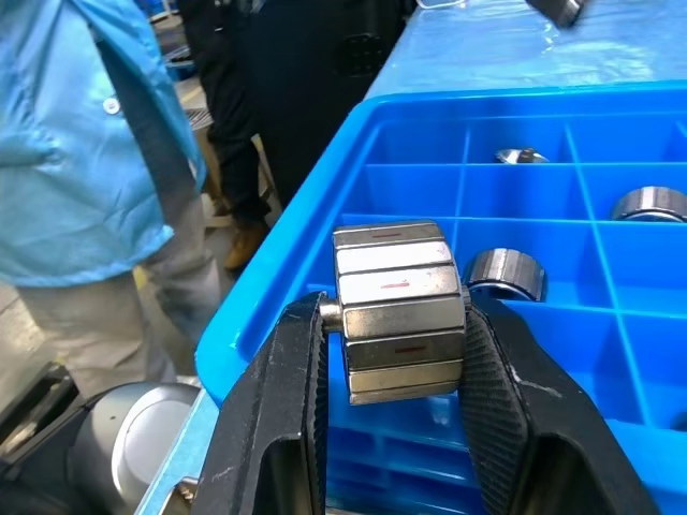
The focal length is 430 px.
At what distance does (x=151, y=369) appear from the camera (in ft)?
2.570

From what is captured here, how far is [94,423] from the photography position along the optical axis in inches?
11.28

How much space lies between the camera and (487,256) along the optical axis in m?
0.170

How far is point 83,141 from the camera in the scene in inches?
19.50

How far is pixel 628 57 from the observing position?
1.350 ft

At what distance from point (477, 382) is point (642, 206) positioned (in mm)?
150

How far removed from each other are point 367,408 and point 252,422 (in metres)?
0.050

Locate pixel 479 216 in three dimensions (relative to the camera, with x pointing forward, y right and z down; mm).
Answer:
(210, 71, -21)

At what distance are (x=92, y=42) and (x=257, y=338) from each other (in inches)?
21.02

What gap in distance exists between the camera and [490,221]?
18.0cm

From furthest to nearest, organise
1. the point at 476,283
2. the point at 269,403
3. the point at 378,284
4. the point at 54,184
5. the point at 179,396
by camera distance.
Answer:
the point at 54,184, the point at 179,396, the point at 476,283, the point at 378,284, the point at 269,403

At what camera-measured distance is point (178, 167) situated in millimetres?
707

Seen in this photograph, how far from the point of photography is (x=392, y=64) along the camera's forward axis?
1.741 ft

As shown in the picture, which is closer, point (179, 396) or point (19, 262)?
point (179, 396)

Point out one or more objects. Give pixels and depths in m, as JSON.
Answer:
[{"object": "blue coat", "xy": [97, 140], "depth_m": 0.508}]

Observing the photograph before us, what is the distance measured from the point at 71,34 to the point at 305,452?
1.893 feet

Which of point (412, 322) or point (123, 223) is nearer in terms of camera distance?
point (412, 322)

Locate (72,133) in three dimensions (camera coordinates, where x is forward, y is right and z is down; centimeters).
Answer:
(48.5, -30.6, -14.5)
